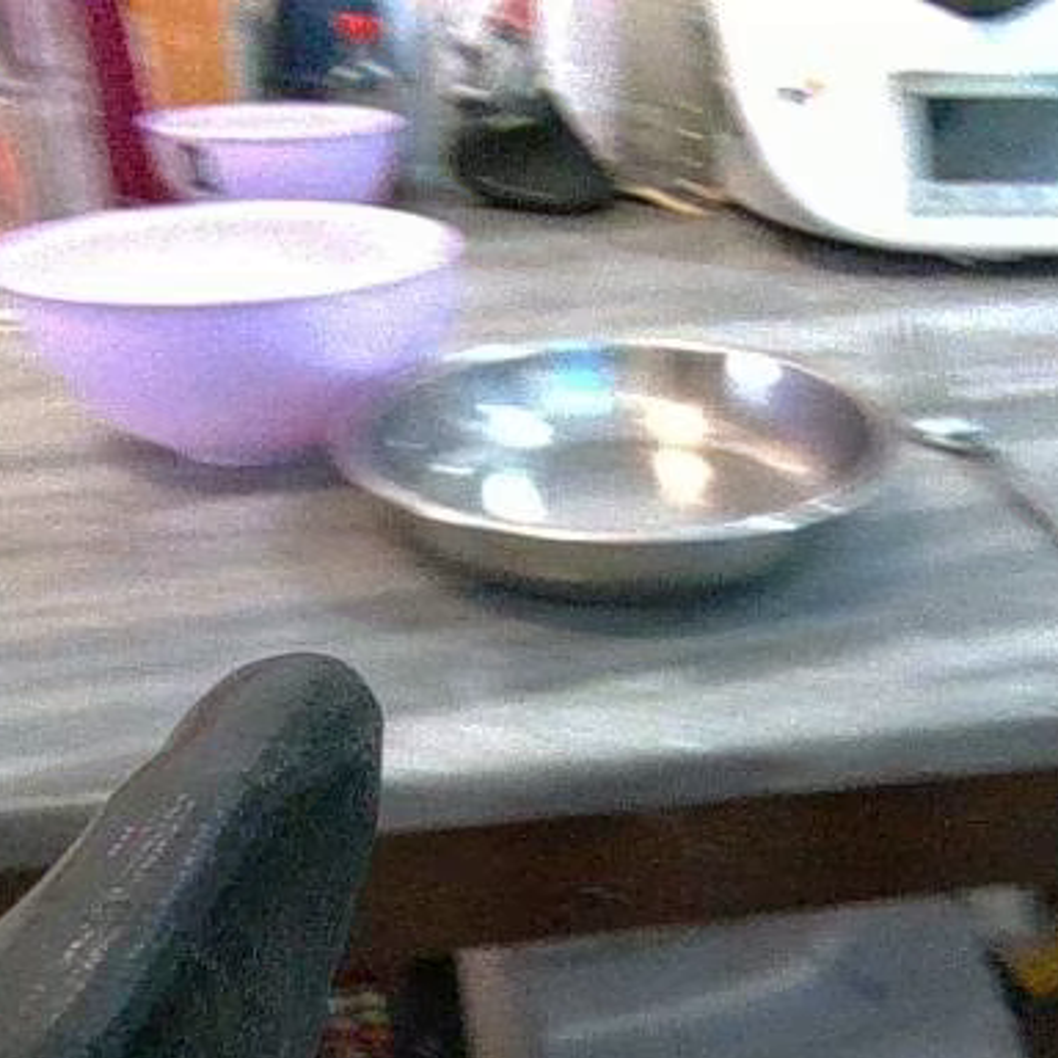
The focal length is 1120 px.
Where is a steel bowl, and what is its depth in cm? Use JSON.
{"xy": [632, 467], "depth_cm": 36.0}
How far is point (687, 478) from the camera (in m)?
0.357
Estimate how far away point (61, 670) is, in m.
0.276
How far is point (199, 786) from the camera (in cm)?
7.3
